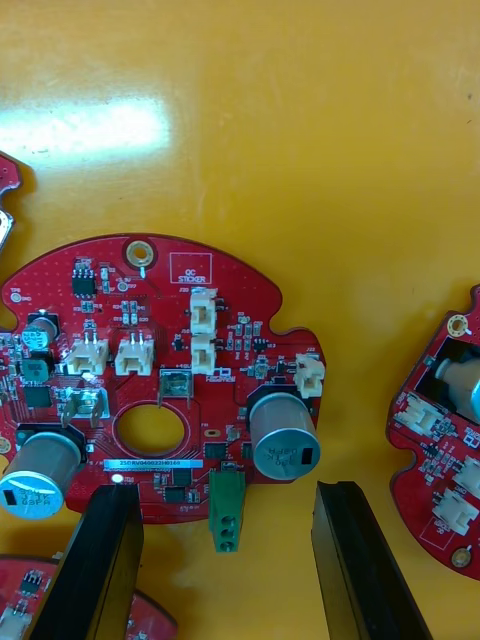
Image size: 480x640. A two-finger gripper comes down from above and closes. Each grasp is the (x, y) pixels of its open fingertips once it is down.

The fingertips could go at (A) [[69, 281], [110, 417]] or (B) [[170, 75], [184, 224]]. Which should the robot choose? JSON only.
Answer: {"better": "A", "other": "misses"}

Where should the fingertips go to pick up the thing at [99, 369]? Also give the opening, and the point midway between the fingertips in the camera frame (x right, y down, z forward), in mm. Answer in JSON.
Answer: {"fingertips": [[105, 299], [118, 400]], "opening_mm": 28, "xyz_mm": [-29, 10, 96]}

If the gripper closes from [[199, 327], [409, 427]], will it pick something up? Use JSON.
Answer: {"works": false, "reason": "slips"}

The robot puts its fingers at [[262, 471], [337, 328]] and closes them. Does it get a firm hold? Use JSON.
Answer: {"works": true}

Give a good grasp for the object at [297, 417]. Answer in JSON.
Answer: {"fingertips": [[176, 361], [373, 463]]}

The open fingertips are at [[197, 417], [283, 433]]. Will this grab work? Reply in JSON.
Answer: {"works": false, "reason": "misses"}

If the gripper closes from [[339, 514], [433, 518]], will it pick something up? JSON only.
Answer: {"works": false, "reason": "misses"}

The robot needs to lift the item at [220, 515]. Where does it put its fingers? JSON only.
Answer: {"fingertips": [[171, 496], [276, 504]]}

